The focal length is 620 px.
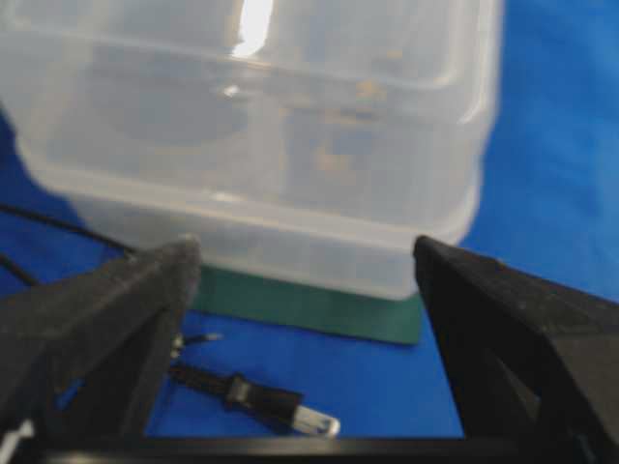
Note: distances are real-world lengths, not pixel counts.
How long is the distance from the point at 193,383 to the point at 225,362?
1.9 centimetres

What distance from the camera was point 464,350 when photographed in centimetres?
13.5

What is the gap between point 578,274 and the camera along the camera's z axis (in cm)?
31.4

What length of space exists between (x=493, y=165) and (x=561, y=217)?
4.6cm

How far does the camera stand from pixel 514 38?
15.43 inches

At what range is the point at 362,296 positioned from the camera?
1.021 ft

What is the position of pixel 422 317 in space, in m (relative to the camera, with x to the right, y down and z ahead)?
(0.061, 0.044, 0.302)

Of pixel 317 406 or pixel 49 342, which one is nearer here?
pixel 49 342

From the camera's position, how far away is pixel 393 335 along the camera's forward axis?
0.976 feet

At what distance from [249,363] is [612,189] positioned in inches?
8.61

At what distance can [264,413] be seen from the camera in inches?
10.70

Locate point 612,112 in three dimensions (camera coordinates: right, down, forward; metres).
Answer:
(0.186, -0.069, 0.363)

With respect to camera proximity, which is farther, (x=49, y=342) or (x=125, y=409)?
(x=125, y=409)

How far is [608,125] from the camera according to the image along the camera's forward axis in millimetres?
358

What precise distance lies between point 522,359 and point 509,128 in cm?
28.5

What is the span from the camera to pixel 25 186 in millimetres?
341

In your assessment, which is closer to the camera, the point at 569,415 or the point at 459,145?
the point at 569,415
